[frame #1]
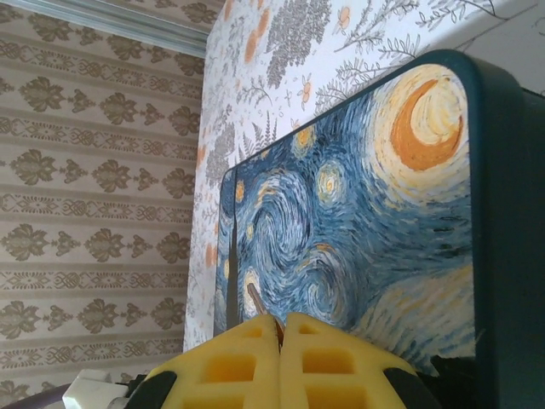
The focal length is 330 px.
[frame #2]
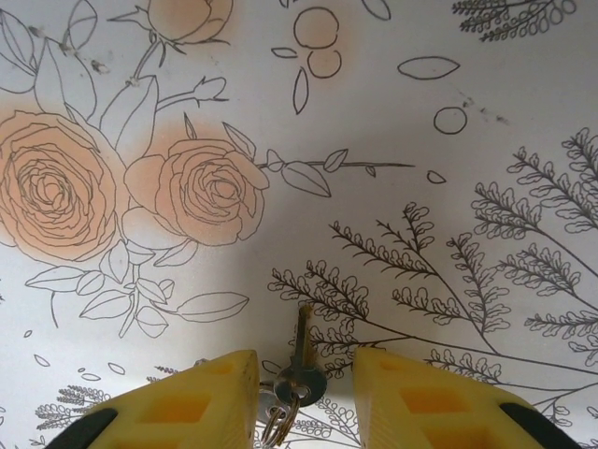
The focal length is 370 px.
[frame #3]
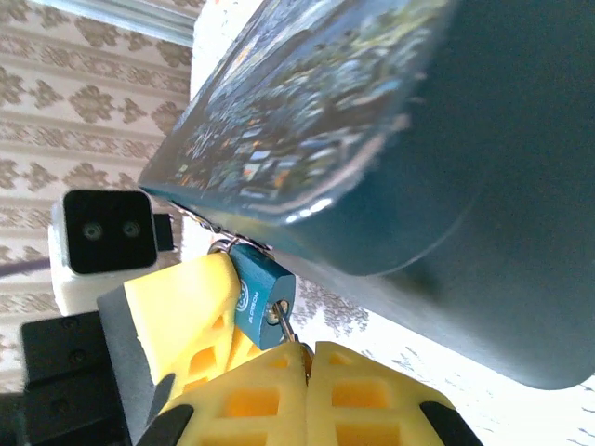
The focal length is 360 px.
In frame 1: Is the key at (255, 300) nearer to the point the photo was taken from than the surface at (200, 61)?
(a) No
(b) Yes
b
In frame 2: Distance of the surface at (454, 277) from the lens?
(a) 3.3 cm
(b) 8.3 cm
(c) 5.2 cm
b
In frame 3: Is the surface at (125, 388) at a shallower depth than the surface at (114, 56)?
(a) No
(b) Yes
b
